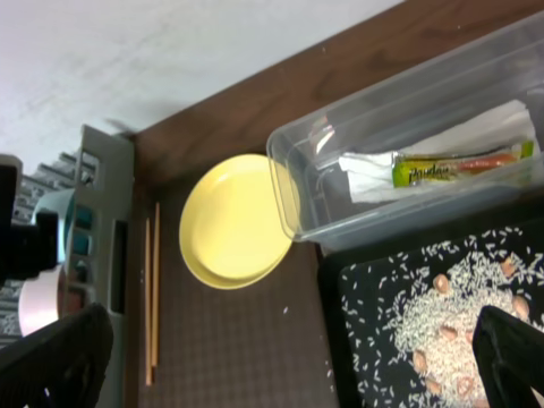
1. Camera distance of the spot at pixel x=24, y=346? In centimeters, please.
Approx. 7.1 centimeters
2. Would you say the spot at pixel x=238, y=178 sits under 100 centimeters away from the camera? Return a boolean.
True
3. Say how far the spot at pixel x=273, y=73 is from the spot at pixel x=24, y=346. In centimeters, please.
Approx. 56.0 centimeters
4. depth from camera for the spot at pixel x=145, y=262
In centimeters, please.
Approx. 56.3 centimeters
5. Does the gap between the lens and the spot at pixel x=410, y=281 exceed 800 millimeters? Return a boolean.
False
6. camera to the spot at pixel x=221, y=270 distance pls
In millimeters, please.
Approx. 496 millimeters
